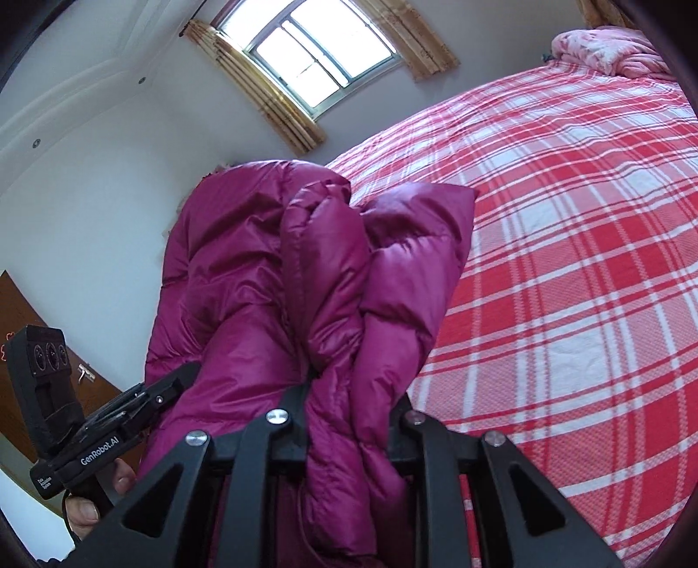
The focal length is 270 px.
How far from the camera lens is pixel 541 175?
0.220 meters

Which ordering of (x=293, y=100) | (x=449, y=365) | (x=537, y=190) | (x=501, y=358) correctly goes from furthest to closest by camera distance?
(x=293, y=100) > (x=537, y=190) > (x=449, y=365) > (x=501, y=358)

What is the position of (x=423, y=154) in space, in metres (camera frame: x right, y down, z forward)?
(0.178, -0.311, 0.498)

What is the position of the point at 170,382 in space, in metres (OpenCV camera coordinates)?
(-0.131, 0.065, 0.167)

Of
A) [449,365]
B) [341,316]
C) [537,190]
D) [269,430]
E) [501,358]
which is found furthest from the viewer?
[537,190]

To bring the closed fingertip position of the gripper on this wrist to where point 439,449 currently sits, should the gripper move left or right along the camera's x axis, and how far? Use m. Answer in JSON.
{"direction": "right", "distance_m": 0.027}

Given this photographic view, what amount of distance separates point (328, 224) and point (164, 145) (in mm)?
2824

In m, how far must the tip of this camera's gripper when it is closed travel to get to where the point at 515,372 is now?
0.105

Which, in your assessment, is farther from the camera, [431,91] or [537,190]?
[431,91]

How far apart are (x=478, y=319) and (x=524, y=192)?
17.3 cm

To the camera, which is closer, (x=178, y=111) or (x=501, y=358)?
(x=501, y=358)

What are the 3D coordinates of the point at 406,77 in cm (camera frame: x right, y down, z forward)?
(46.6, -156.0, 136.6)

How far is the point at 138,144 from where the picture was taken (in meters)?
1.646

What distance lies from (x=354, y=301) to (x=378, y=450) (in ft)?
0.191

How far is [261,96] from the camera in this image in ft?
5.483

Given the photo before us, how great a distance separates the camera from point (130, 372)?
1.507 metres

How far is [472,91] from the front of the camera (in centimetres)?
71.6

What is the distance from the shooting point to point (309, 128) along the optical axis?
1842 mm

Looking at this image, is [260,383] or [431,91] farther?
[431,91]

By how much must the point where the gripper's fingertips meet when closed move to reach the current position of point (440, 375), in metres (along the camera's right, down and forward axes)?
(0.066, 0.015, 0.037)

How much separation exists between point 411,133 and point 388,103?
49.64 inches

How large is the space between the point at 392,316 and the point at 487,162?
1.153 ft

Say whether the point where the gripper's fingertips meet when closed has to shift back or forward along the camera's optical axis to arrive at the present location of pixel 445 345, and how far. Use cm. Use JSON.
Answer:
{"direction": "forward", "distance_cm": 5.1}

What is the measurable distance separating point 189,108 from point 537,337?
10.175 ft

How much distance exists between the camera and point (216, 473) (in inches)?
2.50

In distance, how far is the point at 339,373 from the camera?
9.7 centimetres

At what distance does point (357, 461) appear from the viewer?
0.078 m
